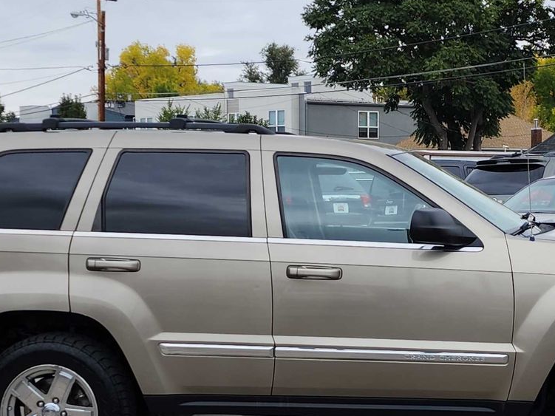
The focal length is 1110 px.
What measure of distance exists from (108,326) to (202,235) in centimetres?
66

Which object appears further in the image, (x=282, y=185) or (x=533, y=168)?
(x=533, y=168)

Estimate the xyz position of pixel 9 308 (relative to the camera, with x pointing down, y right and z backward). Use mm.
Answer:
(510, -1357, -5695)

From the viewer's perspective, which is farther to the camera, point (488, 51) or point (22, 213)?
point (488, 51)

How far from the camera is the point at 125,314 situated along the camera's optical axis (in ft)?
18.5

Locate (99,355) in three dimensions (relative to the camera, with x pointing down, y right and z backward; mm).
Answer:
(752, -906, -5686)

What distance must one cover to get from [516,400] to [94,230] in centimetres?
231

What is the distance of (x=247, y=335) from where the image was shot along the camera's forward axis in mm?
5573

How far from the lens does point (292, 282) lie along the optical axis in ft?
18.2

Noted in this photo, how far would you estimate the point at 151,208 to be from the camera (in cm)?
581

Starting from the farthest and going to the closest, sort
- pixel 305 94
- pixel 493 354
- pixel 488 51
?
1. pixel 305 94
2. pixel 488 51
3. pixel 493 354

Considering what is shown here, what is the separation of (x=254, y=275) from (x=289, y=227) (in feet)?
1.02

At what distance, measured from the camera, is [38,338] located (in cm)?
574

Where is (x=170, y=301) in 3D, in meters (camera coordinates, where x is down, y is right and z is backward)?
(0.47, -0.54, -5.62)

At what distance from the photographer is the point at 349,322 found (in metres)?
5.50

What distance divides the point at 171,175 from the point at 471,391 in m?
1.90

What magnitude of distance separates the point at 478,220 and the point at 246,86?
75559mm

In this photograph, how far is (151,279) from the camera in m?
5.63

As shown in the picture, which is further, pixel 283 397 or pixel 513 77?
pixel 513 77

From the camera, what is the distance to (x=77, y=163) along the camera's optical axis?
593 cm

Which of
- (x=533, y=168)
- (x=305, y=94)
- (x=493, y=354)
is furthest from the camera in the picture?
(x=305, y=94)

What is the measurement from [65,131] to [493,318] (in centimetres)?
250

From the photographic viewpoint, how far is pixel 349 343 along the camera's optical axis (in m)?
5.48
